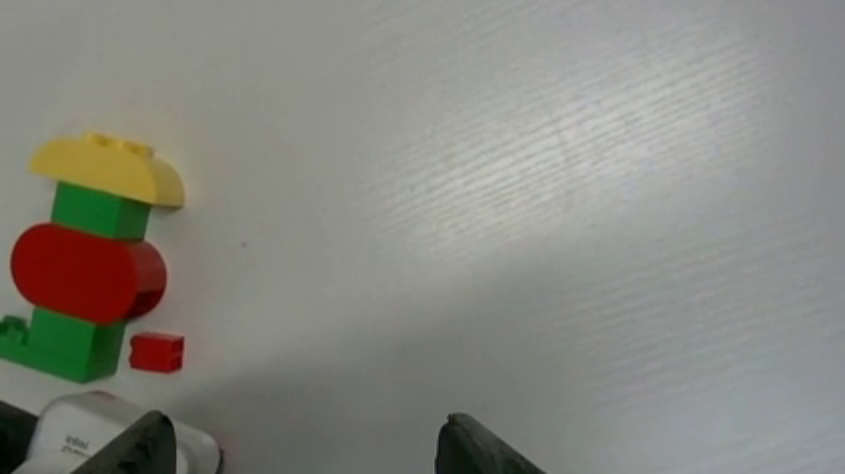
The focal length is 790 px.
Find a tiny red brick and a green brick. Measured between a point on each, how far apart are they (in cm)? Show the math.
Tiny red brick: at (155, 351), depth ~ 35.0 cm
Green brick: at (89, 211), depth ~ 33.3 cm
Difference in the image plane ~ 6.5 cm
Depth difference = 35.0 - 33.3 = 1.7 cm
Straight-line distance = sqrt(difference in the image plane**2 + depth difference**2) = sqrt(6.5**2 + 1.7**2) = 6.7 cm
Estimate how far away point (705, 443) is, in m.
0.32
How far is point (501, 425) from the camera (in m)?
0.33
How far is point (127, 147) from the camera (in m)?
0.34
